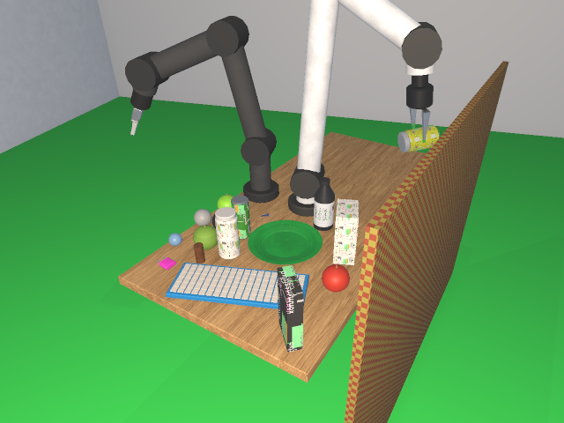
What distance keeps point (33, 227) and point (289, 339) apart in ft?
7.028

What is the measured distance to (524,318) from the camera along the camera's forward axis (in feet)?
5.852

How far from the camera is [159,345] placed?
172.4 centimetres

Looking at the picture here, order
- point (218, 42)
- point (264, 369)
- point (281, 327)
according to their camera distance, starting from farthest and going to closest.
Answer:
point (264, 369) → point (218, 42) → point (281, 327)

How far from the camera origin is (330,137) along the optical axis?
2.000m

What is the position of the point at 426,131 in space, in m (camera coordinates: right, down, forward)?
(0.432, -0.238, 1.204)

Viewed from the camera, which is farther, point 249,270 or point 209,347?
point 209,347

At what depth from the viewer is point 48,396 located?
5.081 feet

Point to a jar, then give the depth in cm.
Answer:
(227, 233), 116.1 cm

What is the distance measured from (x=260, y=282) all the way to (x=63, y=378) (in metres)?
1.018

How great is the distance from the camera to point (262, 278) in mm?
1121

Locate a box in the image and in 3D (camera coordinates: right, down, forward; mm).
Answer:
(345, 232), at (176, 57, 1124)

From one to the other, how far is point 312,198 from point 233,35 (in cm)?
56.0

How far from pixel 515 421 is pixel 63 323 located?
1830 millimetres

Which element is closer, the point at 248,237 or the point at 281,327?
the point at 281,327

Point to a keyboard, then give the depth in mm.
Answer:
(229,285), 1098 mm

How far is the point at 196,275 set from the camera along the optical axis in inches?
44.75

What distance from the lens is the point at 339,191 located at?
60.84 inches

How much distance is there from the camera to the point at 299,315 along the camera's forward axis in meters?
0.878

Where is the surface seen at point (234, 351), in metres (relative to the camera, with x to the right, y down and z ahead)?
(-0.190, 0.567, 1.688)

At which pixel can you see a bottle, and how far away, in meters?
[323,205], 1.279 meters
